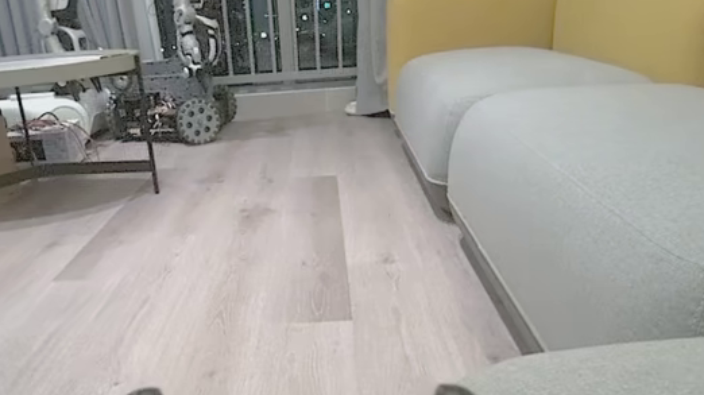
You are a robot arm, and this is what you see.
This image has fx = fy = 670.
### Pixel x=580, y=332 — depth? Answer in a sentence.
The distance from the camera to pixel x=580, y=332 is 0.81 m.

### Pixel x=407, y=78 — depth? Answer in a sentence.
The distance from the camera to pixel x=407, y=78 is 2.48 m.

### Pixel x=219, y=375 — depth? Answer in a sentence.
The distance from the camera to pixel x=219, y=375 is 1.13 m.

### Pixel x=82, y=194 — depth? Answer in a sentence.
The distance from the camera to pixel x=82, y=194 is 2.36 m.

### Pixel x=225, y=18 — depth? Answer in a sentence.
The distance from the camera to pixel x=225, y=18 is 3.77 m.

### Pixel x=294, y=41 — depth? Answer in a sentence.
The distance from the camera to pixel x=294, y=41 is 3.82 m.

